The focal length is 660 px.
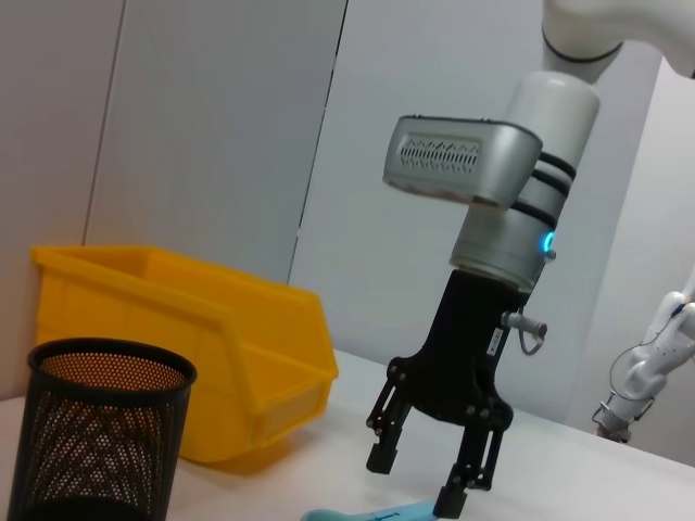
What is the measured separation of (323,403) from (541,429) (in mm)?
314

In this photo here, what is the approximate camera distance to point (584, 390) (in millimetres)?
2489

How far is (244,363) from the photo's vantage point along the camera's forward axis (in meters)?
0.45

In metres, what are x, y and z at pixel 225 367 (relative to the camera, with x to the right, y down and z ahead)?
(-0.079, 0.072, 0.456)

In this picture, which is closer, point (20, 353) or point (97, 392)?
point (97, 392)

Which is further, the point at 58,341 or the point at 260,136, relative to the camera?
the point at 260,136

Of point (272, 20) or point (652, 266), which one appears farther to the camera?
point (652, 266)

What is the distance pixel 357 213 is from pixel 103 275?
46.8cm

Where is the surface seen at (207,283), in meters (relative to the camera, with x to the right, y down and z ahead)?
(-0.121, 0.019, 0.604)

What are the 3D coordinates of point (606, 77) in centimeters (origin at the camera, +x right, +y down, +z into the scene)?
(31.6, -22.1, 79.5)

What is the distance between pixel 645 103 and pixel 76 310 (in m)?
0.67

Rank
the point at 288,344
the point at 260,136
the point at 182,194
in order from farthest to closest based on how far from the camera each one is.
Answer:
the point at 260,136 → the point at 182,194 → the point at 288,344

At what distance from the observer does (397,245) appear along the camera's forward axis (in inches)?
35.00

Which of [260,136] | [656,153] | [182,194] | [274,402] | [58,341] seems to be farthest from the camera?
[656,153]

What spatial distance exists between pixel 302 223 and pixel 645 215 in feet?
6.02

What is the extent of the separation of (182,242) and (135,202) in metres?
0.09

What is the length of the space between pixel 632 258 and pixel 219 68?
209.1 centimetres

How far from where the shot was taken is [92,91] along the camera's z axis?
0.53 metres

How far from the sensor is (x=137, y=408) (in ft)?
1.03

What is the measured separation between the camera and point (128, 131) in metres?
0.58

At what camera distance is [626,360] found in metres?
1.98

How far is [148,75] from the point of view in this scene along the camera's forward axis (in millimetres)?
584

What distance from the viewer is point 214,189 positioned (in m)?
0.72
